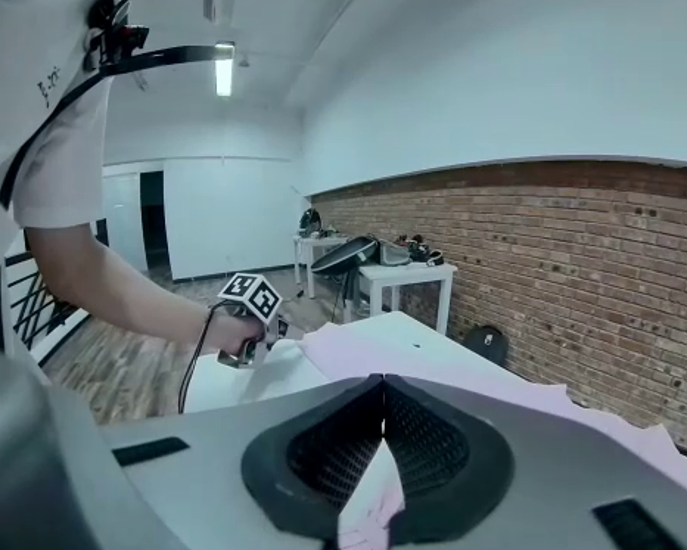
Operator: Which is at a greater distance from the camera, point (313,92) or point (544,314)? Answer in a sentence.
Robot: Point (313,92) is farther.
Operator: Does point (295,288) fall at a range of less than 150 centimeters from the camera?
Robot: No
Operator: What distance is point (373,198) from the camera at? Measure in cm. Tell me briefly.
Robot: 231.6 centimeters.
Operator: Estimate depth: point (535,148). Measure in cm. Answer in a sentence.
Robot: I'd say 75.6 centimeters.
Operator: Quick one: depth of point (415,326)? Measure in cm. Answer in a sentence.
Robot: Point (415,326) sits about 60.5 centimeters away.
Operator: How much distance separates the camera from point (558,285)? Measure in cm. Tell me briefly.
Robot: 85.3 centimeters, roughly.
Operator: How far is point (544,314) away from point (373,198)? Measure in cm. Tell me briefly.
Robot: Close to 192.7 centimeters.
